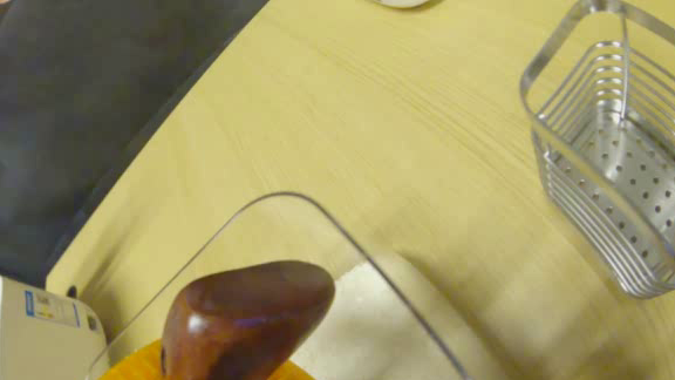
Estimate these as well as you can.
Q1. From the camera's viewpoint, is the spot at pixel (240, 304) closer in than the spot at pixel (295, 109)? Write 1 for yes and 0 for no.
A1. 1

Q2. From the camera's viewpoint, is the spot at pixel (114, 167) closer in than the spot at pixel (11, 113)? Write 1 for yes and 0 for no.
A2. 0

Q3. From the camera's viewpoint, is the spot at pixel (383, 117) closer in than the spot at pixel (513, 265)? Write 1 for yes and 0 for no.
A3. 0

